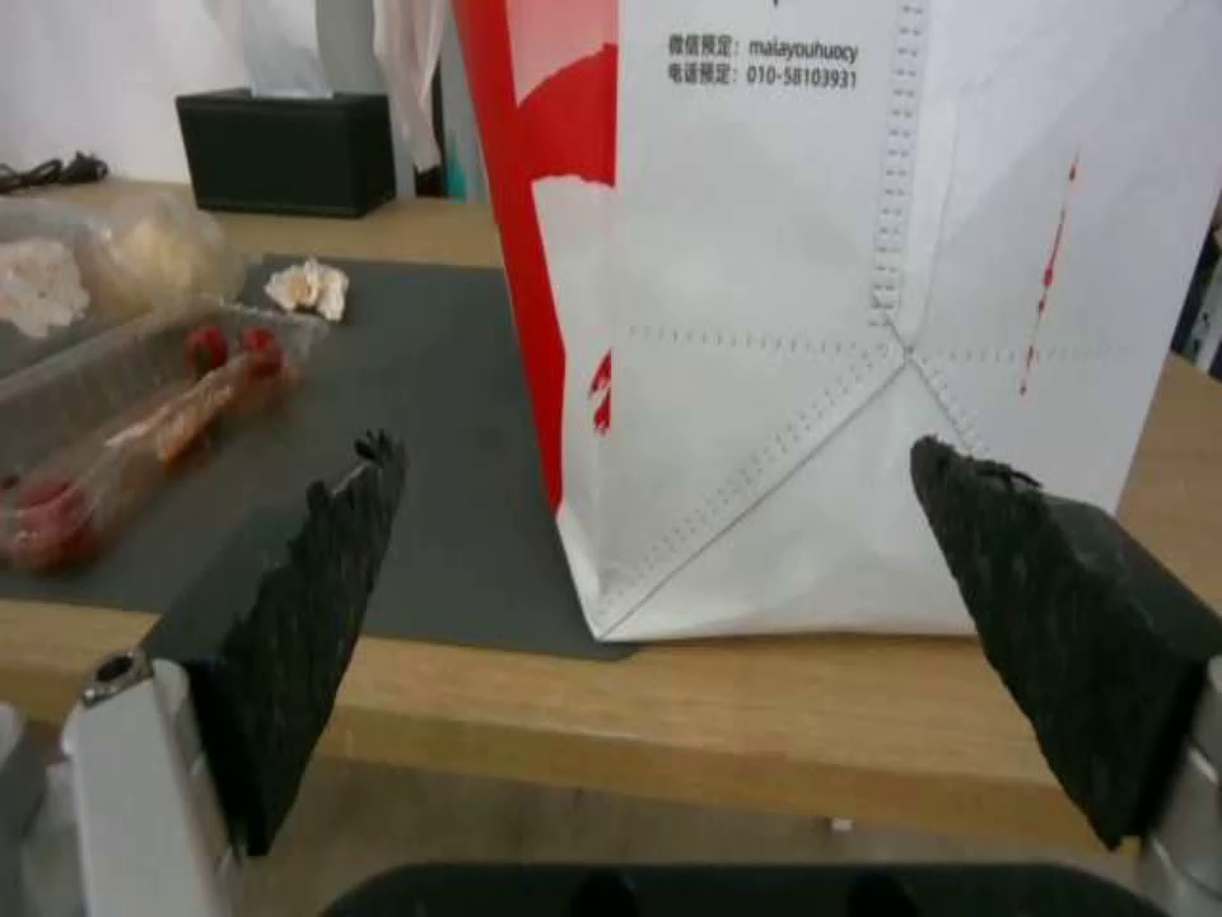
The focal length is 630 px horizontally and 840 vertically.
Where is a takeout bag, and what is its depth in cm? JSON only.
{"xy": [812, 233], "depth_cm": 19.5}
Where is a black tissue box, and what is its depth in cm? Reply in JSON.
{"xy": [261, 154], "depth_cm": 72.5}
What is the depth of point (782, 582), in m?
0.233
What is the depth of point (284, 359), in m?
0.383
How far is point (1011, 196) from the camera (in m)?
0.191
